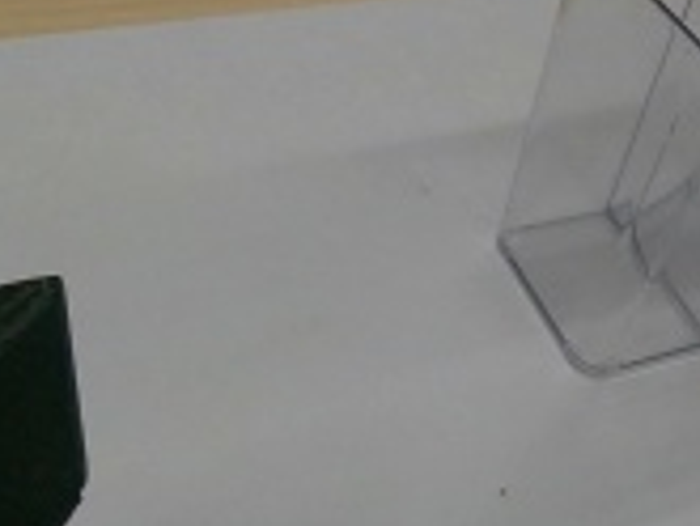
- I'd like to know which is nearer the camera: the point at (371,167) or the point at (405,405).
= point at (405,405)
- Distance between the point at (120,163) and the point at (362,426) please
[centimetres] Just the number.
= 11.8
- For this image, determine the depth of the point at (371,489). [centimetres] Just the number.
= 21.7
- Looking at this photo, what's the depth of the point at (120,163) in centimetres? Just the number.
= 29.0
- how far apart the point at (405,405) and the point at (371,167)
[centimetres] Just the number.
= 9.3
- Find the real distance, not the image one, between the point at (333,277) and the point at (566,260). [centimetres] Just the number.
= 6.6
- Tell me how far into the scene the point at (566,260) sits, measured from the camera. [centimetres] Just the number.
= 24.2
